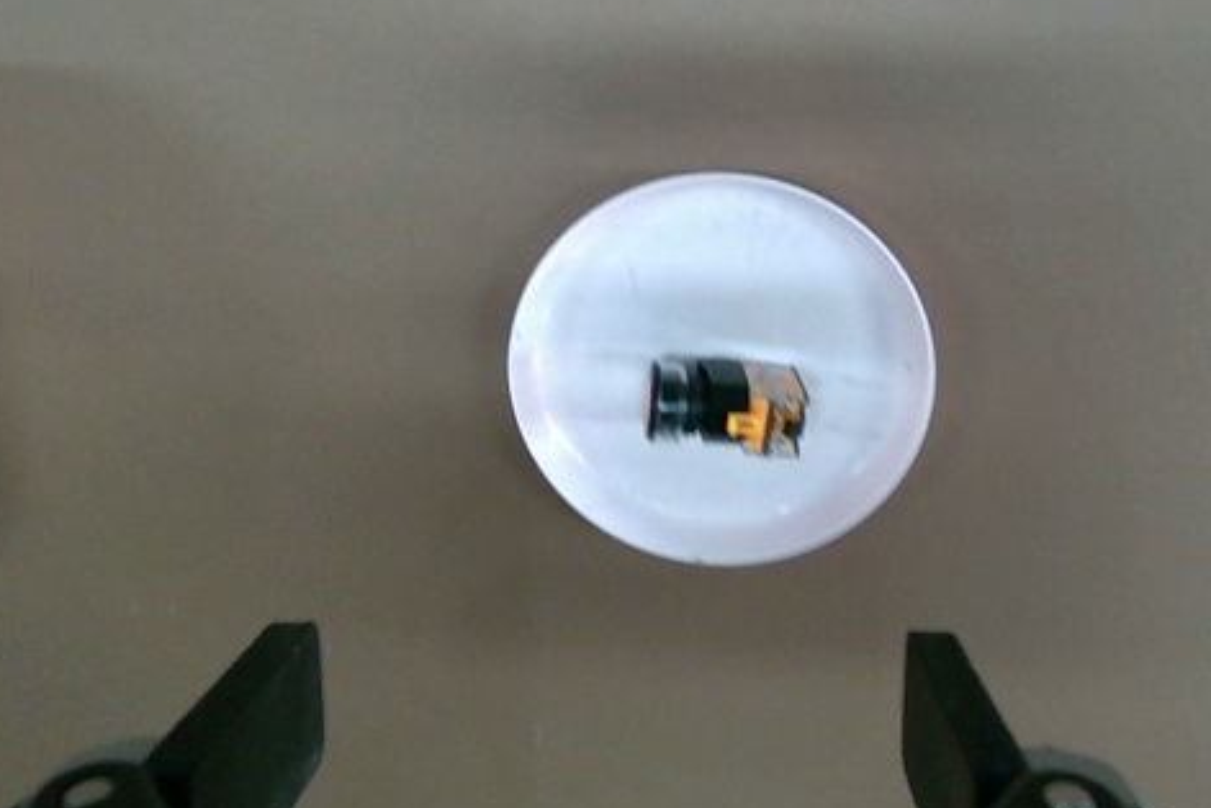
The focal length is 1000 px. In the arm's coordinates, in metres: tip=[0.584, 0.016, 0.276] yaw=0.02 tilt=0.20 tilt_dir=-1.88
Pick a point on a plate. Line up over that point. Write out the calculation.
Plate: pixel (700, 263)
Spot straight below the gripper: (697, 233)
Error right in the image ≈ 0.001 m
Error up in the image ≈ -0.013 m
Image right, in the arm's axes = (cos(yaw), sin(yaw)) = (cos(0.02), sin(0.02)) = (1.000, 0.020)
Image up, in the arm's axes = (-sin(yaw), cos(yaw)) = (-0.020, 1.000)
Move = error right × image right + error up × image up = 0.001 × (1.000, 0.020) + (-0.013) × (-0.020, 1.000) = (0.001, -0.013) m
Goal = tip + move = (0.584, 0.016) + (0.001, -0.013) = (0.585, 0.003) m
Length of the move = √(0.001² + (-0.013)²) = 0.013 m
Already lined up (within 0.02 m)? 0.013 < 0.02, so yes
